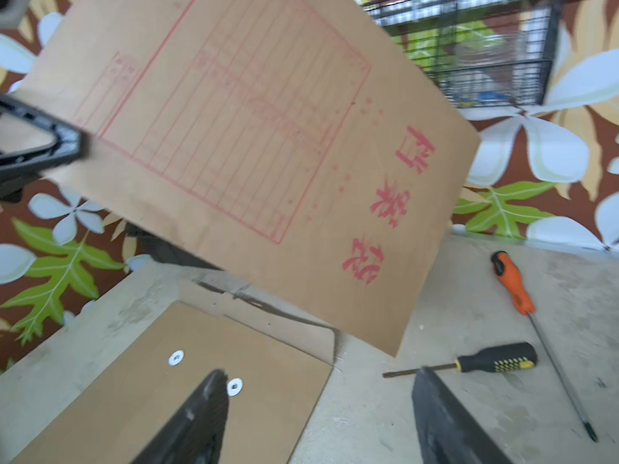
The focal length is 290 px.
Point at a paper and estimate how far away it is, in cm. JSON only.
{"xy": [281, 148], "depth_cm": 21.5}
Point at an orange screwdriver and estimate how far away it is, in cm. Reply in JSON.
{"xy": [506, 271], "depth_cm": 45.8}
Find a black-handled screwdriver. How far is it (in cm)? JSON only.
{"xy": [512, 357], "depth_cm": 35.9}
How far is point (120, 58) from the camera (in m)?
0.18
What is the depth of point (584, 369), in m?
0.36
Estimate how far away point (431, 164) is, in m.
0.27
